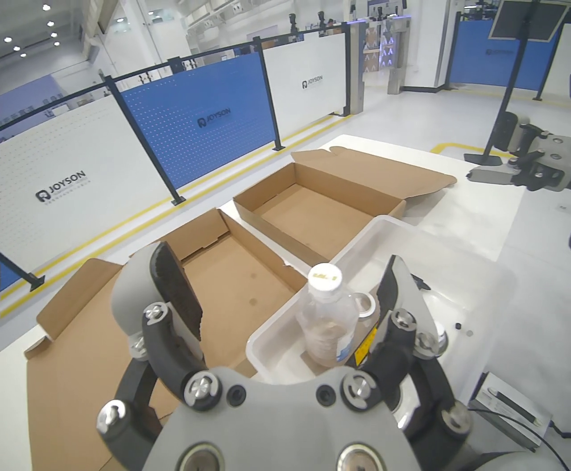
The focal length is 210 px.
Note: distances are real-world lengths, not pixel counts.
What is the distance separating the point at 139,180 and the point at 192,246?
2013mm

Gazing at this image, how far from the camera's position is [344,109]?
3214mm

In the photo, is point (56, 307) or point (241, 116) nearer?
point (56, 307)

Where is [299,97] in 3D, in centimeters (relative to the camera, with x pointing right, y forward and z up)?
(23.5, 268.3, 189.1)

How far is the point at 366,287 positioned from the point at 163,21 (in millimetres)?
3651

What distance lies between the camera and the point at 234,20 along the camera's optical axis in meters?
2.664

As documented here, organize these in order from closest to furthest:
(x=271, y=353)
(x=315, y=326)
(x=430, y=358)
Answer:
(x=430, y=358), (x=315, y=326), (x=271, y=353)

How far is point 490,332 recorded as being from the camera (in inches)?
8.28

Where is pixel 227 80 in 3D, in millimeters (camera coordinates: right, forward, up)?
(-540, 2069, 1639)

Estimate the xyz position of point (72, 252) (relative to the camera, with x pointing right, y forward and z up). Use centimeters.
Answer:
(-196.8, 189.9, -7.0)

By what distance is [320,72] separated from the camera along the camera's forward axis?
2.685 metres

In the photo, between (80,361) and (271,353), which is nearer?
(271,353)

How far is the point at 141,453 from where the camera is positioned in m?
0.056

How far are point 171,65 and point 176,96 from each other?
28.3 cm

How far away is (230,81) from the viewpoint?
209.1 cm

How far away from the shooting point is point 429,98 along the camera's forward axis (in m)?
3.187

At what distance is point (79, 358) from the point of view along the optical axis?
331 mm

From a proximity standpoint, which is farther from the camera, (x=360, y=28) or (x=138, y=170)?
(x=360, y=28)

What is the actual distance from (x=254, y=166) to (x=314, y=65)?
1.520m

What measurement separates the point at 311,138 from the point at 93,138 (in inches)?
91.62

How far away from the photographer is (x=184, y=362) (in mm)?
71

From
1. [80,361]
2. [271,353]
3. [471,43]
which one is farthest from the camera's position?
[471,43]

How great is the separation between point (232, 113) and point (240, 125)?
149 mm
